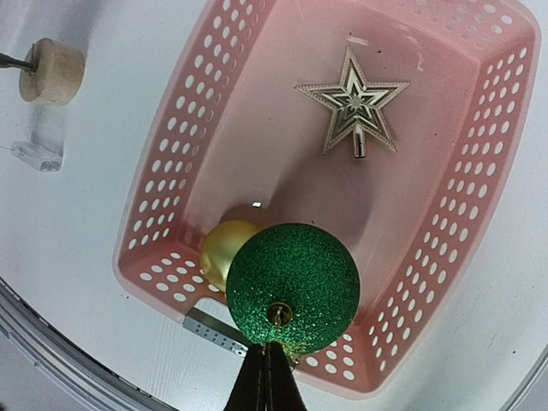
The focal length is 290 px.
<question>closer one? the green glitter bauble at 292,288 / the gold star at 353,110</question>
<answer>green glitter bauble</answer>
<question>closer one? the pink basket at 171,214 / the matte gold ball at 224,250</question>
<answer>matte gold ball</answer>
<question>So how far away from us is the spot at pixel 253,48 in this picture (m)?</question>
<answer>0.229</answer>
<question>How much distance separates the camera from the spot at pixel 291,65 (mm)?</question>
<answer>225</answer>
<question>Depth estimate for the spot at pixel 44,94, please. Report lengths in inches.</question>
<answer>9.4</answer>
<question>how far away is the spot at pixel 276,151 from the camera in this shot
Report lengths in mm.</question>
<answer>237</answer>
